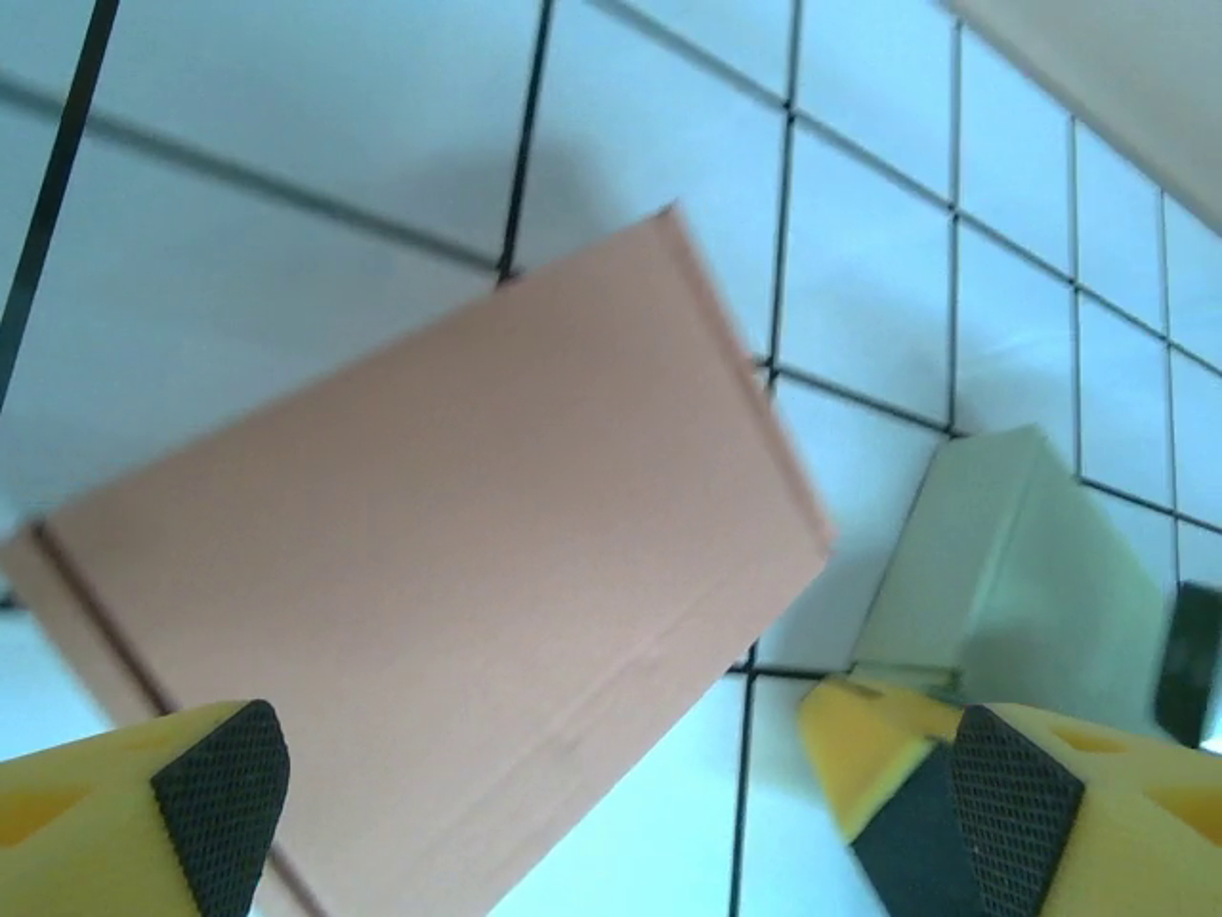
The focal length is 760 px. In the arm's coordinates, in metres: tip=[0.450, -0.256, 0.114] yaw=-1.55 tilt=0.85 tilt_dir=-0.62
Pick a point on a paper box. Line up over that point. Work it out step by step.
Paper box: at (440, 631)
Where the gripper would land: (430, 688)
Gap right in the picture ≈ 0.001 m
Gap up in the picture ≈ 0.011 m
Picture right, in the arm's axes = (cos(yaw), sin(yaw)) = (cos(-1.55), sin(-1.55)) = (0.021, -1.000)
Picture up, in the arm's axes = (-sin(yaw), cos(yaw)) = (1.000, 0.021)
Move = gap right × picture right + gap up × picture up = 0.001 × (0.021, -1.000) + 0.011 × (1.000, 0.021) = (0.011, -0.001) m
Goal = tip + move = (0.450, -0.256) + (0.011, -0.001) = (0.461, -0.257) m
Length of the move = √(0.011² + (-0.001)²) = 0.011 m
Lined up to begin with (within 0.02 m)? 0.011 < 0.02, so yes
